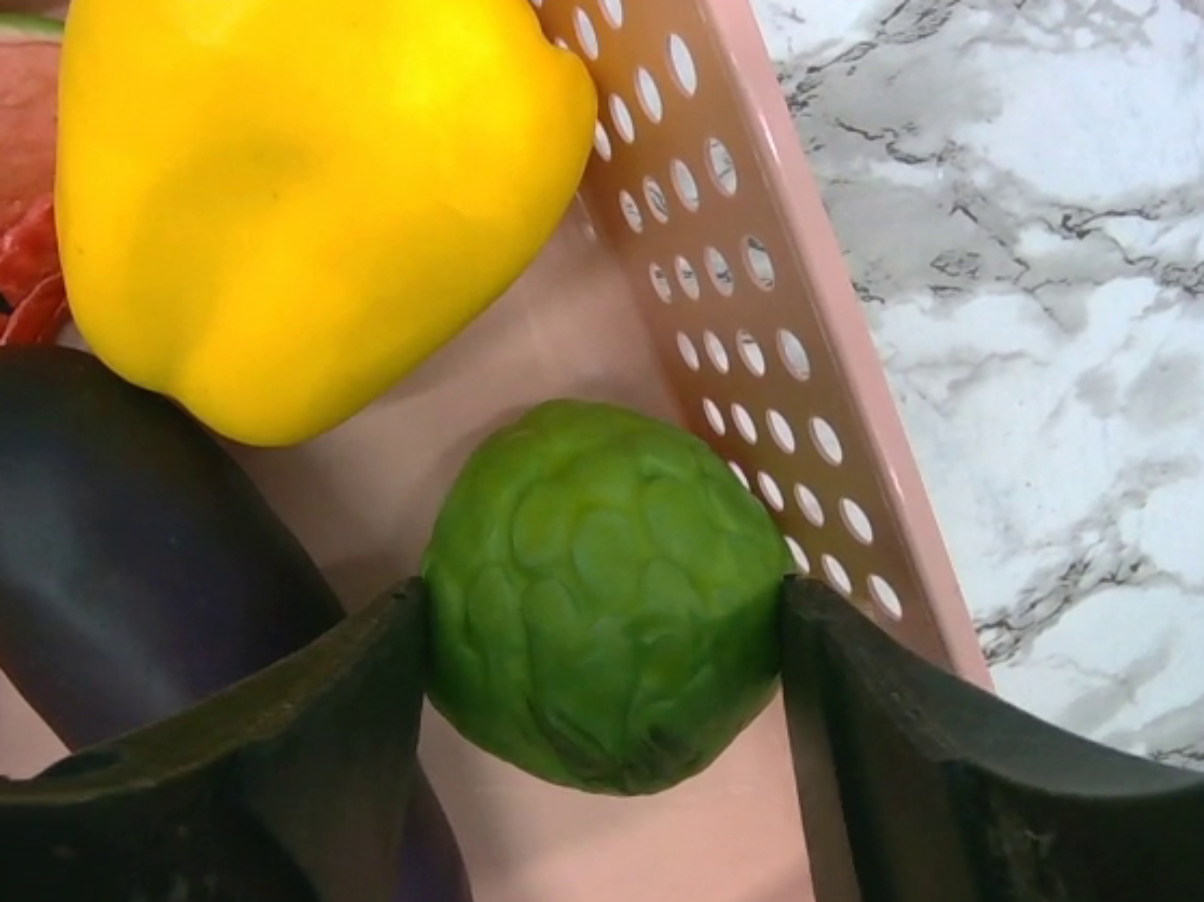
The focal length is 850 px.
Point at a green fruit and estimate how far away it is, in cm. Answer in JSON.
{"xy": [605, 566], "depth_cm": 13.1}
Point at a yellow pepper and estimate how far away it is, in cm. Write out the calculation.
Position in the image: (322, 160)
Endpoints: (57, 207), (566, 207)
Apparent span = 566 - 57 = 509 px
True span: about 7.1 cm
Distance = focal length * true span / apparent span = 850 * 7.1 / 509 = 11.9 cm
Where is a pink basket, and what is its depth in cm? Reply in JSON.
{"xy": [691, 301], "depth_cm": 15.9}
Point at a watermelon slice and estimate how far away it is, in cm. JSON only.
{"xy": [9, 292], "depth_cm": 14.6}
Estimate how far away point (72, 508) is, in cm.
13.0
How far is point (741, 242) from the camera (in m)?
0.128
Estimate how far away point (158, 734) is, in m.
0.083
